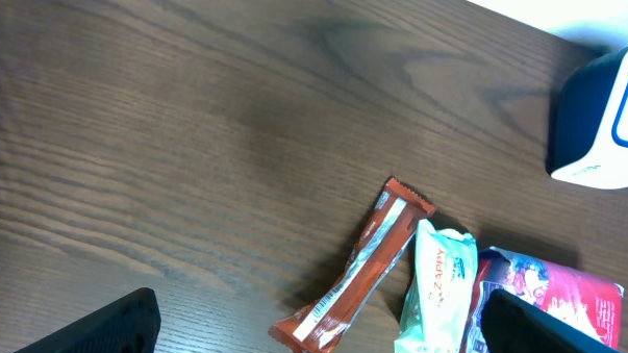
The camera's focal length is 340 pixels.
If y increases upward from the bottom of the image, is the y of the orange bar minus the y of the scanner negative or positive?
negative
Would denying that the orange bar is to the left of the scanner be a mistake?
yes
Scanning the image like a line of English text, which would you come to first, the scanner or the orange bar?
the orange bar
